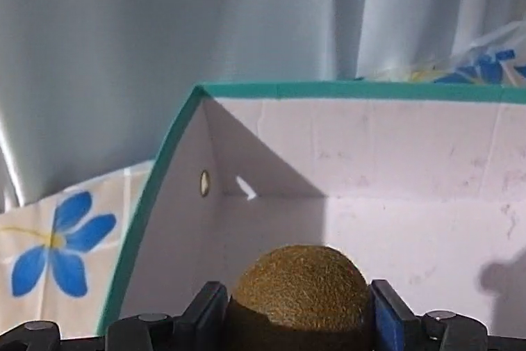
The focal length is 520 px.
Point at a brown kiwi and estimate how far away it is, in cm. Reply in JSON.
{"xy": [297, 349], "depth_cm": 11.7}
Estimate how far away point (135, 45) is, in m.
0.390
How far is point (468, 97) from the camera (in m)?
0.329
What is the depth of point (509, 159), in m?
0.361
